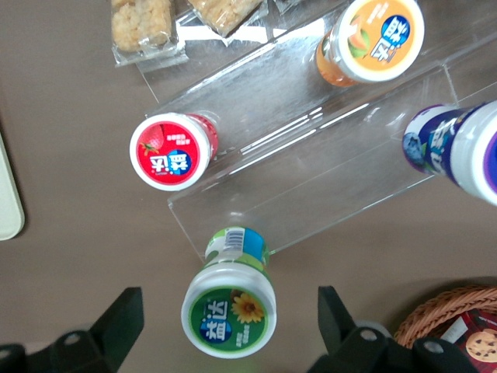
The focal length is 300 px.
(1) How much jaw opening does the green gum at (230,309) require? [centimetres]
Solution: approx. 5.0 cm
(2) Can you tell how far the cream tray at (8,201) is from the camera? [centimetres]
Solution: approx. 39.8 cm
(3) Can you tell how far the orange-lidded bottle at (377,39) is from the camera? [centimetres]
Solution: approx. 18.8 cm
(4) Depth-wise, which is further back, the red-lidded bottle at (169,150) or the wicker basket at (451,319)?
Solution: the wicker basket
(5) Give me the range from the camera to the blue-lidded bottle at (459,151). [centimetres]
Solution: approx. 15.4 cm
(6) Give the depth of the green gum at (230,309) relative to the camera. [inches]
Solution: approx. 6.5 in
